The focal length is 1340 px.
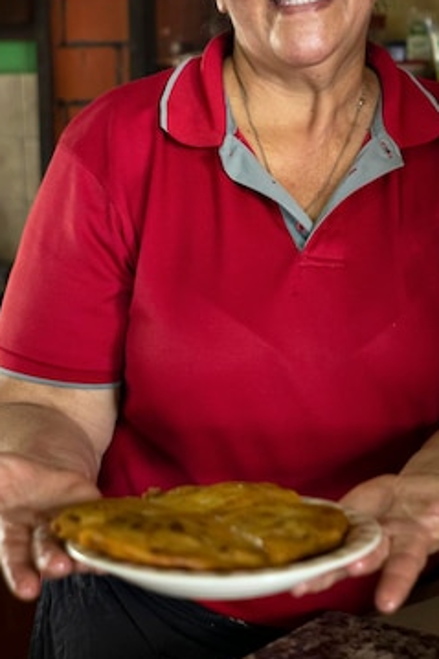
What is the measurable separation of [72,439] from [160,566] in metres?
0.44

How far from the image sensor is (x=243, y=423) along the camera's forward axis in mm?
1560

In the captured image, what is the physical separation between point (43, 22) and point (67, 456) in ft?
8.11

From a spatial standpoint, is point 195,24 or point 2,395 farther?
point 195,24

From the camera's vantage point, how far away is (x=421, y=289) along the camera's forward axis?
1580mm

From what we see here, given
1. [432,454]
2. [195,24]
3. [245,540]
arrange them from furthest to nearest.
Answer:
[195,24] → [432,454] → [245,540]

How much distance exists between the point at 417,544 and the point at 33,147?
3000 mm

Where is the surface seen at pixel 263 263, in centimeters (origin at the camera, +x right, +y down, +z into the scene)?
(5, -8, 157)

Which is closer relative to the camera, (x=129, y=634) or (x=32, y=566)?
(x=32, y=566)

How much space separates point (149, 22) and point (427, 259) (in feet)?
6.77

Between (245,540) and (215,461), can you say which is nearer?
(245,540)

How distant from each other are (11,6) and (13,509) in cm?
271

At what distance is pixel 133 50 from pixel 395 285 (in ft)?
6.82

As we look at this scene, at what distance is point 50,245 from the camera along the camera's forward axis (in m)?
1.59

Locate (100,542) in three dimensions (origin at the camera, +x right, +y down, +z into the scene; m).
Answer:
(-0.10, 0.18, 1.15)

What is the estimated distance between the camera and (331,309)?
5.09 ft

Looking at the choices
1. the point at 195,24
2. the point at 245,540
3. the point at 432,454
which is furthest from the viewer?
the point at 195,24

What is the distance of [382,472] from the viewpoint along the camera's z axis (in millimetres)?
1586

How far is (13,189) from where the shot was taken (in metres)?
4.14

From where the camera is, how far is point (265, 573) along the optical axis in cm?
109

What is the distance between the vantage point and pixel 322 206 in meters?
1.62

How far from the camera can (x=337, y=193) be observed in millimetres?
1593

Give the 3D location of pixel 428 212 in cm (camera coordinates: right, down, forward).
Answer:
(25, -14, 159)
